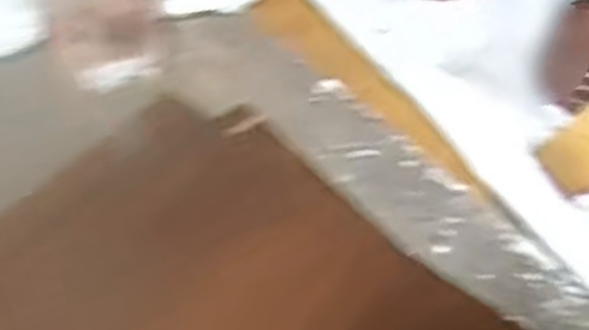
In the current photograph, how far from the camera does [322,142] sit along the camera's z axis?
57.8 cm

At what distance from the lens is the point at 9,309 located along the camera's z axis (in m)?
0.451

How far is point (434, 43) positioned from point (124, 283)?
28.5cm

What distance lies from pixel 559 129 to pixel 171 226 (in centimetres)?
24.8

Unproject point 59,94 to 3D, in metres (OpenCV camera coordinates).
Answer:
(-0.144, -0.044, 0.597)

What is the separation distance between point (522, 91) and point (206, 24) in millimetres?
218

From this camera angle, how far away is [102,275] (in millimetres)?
467

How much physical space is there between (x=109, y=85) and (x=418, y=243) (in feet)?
0.699

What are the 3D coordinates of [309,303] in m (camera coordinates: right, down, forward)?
(0.008, 0.068, 0.469)

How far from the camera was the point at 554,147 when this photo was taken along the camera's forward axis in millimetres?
572

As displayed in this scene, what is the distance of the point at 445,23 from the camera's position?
653 millimetres

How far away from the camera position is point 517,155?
1.909 feet

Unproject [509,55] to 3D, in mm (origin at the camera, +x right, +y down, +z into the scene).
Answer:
(146, -75, 635)

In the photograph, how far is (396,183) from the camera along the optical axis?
1.836 feet

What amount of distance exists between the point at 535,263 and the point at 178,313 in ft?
0.659

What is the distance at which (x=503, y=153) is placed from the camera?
586 millimetres

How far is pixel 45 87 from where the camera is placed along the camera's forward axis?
0.602 meters

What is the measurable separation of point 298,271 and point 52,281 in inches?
4.64
